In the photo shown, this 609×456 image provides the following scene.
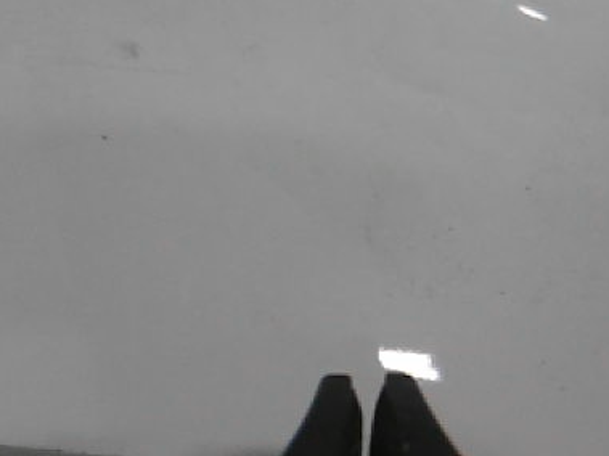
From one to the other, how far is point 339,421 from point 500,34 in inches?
3.78

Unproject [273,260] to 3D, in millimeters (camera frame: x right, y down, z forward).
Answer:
(-6, 7, 161)

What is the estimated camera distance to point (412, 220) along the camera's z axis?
15.9cm

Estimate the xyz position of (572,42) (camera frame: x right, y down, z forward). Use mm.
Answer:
(55, -38, 159)

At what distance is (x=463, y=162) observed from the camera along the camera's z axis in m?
0.16

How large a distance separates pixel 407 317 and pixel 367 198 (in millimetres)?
25

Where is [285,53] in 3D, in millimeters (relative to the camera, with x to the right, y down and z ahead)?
(-4, -36, 162)

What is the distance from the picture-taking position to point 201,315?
16.1 centimetres

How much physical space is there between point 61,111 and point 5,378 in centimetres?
5.3

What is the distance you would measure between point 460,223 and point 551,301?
0.02 metres

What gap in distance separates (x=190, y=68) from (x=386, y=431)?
0.09 metres

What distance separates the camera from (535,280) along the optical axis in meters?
0.16

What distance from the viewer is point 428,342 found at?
0.519 feet

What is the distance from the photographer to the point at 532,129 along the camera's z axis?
15.9 centimetres

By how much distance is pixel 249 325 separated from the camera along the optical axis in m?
0.16

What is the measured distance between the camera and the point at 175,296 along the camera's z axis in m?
0.16

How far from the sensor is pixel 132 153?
0.16m

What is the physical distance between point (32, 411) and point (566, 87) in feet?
0.41
